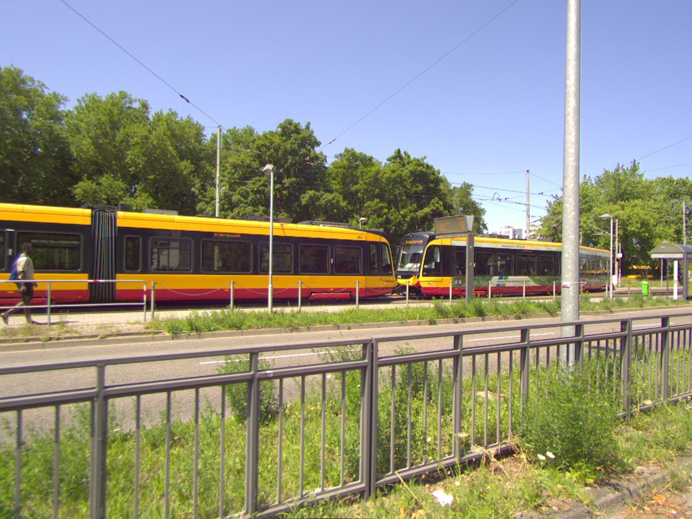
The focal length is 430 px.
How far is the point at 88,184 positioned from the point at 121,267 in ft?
129

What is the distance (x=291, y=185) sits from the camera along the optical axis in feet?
159

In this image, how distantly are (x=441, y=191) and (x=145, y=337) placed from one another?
55.8 meters

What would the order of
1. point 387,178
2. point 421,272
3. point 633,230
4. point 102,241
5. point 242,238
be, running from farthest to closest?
point 633,230 > point 387,178 > point 421,272 > point 242,238 > point 102,241

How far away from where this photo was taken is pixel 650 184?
78349 mm

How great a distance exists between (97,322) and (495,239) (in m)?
21.1

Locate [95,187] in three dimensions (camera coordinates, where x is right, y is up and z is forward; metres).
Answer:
(-28.30, 7.82, 46.92)

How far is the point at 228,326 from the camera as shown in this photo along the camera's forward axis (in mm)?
10167

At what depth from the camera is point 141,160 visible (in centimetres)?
4901

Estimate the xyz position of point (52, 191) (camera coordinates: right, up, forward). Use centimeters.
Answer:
(-3744, 837, 5291)

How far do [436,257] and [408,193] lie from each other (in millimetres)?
37352

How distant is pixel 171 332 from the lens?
936 centimetres

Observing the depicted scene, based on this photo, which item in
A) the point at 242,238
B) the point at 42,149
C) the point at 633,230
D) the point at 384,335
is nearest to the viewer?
the point at 384,335

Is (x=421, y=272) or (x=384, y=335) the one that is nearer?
(x=384, y=335)

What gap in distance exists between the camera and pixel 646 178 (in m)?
78.0

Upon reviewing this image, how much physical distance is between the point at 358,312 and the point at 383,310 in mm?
867

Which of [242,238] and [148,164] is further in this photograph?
[148,164]

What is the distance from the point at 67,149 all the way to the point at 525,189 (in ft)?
161

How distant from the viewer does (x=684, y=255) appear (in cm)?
2574

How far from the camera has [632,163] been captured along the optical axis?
75.4 metres

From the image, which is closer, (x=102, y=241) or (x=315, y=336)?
(x=315, y=336)

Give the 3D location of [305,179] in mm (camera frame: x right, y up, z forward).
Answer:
(-4882, 9133, 50481)

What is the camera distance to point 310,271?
18562 mm
